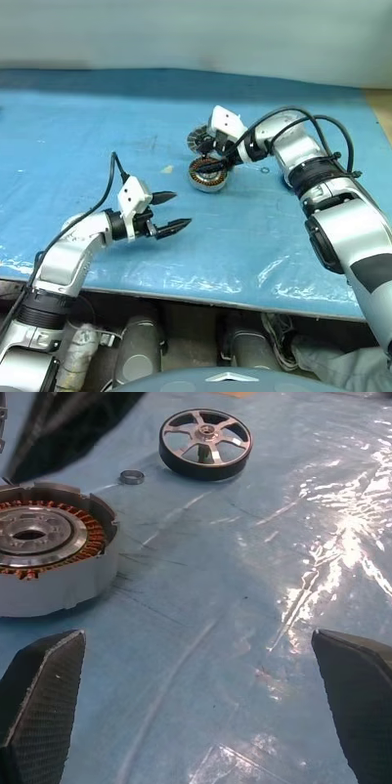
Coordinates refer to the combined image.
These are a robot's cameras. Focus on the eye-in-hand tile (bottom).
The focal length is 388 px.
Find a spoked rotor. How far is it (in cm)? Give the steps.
Location: (206, 444)
Endpoints: (159, 444), (251, 444)
Apparent span = 251 - 159 = 92 px
Actual span ≈ 8.1 cm
Depth = focal length × actual span / apparent span = 388 × 8.1 / 92 = 34.2 cm
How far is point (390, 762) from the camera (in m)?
0.070
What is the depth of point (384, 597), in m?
0.235
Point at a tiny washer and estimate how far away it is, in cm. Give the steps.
Location: (131, 477)
Endpoints: (118, 477), (144, 477)
Apparent span = 144 - 118 = 26 px
Actual span ≈ 2.1 cm
Depth = focal length × actual span / apparent span = 388 × 2.1 / 26 = 31.3 cm
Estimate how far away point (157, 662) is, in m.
0.182
